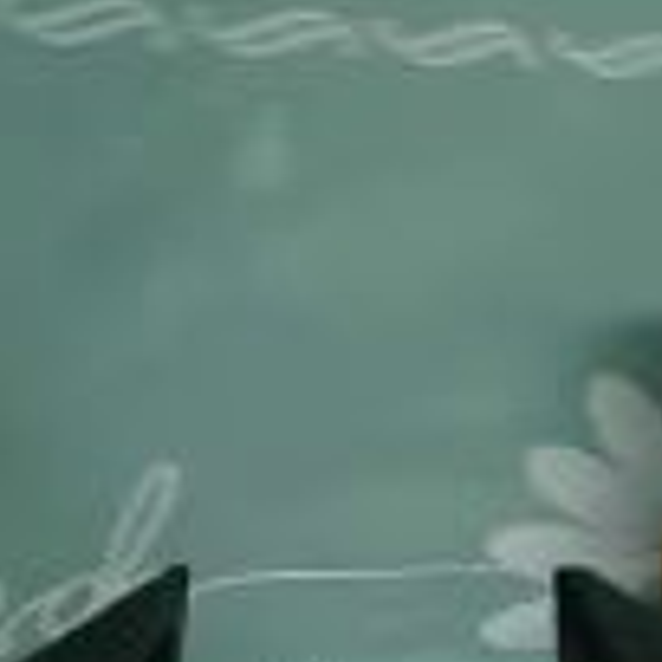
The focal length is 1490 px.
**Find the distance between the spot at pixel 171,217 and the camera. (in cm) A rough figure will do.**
~30cm

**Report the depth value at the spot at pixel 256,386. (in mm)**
~319mm

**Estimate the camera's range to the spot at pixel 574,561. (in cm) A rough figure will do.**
~35cm

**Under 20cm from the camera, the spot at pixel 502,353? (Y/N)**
N

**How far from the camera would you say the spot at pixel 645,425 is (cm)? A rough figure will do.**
~34cm

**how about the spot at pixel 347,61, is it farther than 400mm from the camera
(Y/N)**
N

